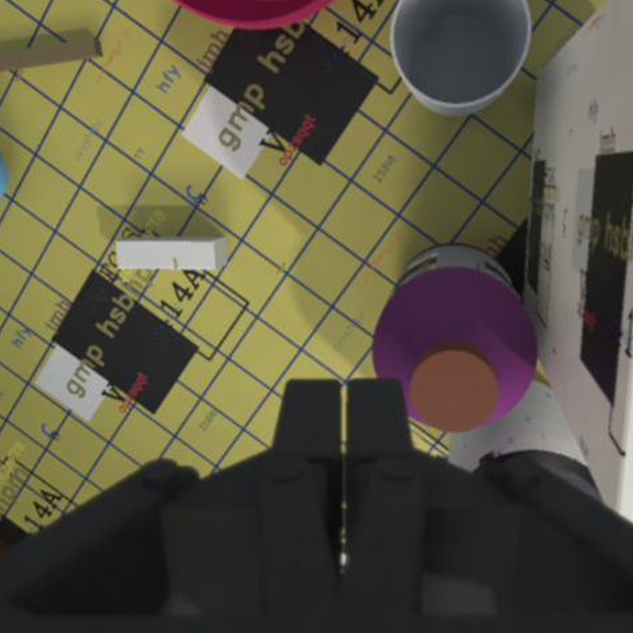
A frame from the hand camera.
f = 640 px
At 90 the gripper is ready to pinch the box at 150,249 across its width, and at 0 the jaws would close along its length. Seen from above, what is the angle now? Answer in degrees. 0 degrees
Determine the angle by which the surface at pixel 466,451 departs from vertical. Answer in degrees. 0 degrees
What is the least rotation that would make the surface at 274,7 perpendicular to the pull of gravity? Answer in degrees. 49 degrees
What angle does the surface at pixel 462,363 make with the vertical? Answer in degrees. 90 degrees
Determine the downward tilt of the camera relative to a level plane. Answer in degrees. 72 degrees
